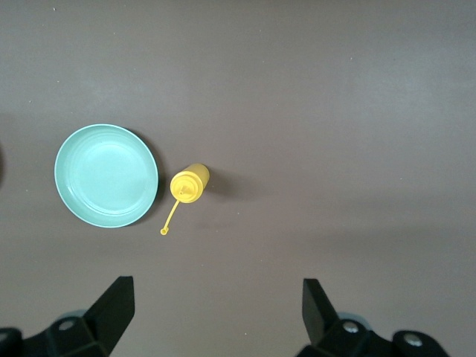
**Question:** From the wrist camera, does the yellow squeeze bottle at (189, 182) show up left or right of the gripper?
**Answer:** left

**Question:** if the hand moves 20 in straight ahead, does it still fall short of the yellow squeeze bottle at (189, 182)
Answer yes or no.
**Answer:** no

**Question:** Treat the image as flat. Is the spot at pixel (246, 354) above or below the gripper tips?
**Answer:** below

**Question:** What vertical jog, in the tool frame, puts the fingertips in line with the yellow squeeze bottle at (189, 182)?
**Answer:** up by 1.1 in

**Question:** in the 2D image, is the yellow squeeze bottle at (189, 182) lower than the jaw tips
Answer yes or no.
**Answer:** no

